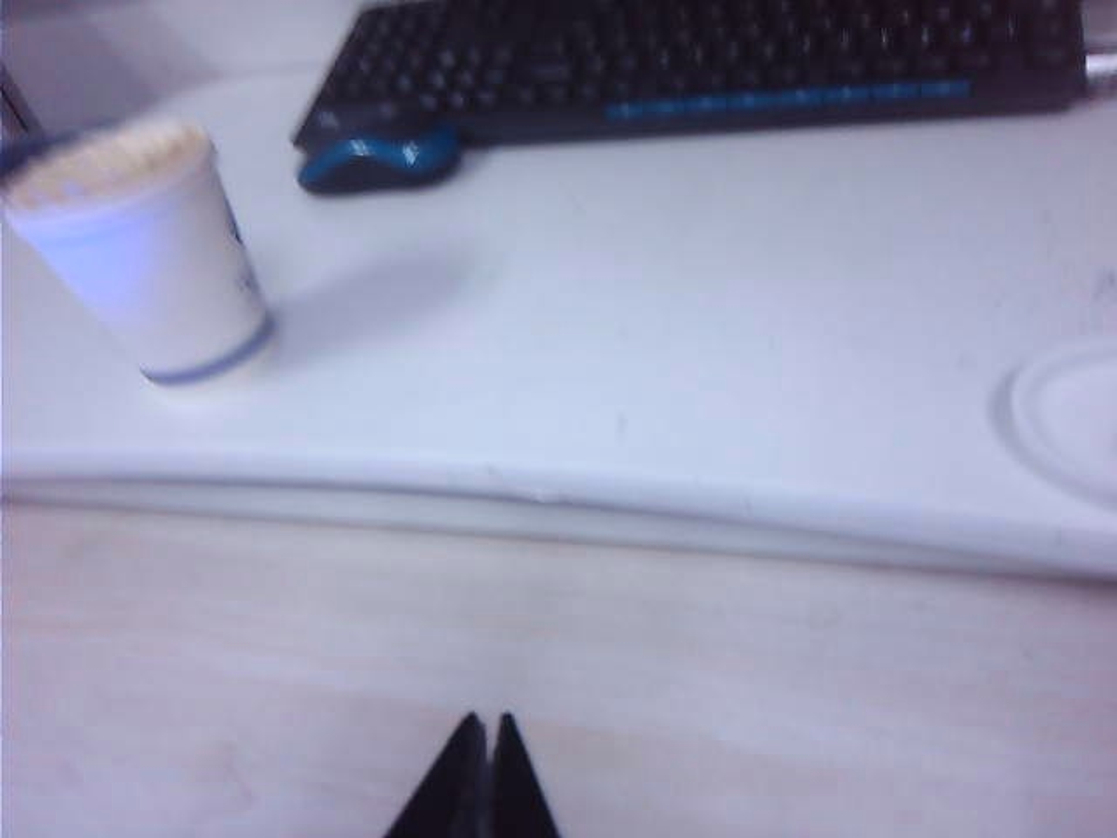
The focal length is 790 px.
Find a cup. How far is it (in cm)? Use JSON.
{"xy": [149, 262], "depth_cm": 27.8}
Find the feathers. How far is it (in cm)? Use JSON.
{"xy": [110, 161], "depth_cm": 30.3}
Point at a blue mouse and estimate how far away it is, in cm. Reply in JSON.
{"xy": [376, 157], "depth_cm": 43.1}
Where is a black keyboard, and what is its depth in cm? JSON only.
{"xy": [697, 60], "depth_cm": 43.3}
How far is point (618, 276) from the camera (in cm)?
34.1
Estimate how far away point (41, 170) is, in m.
0.30
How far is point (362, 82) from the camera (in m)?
0.51
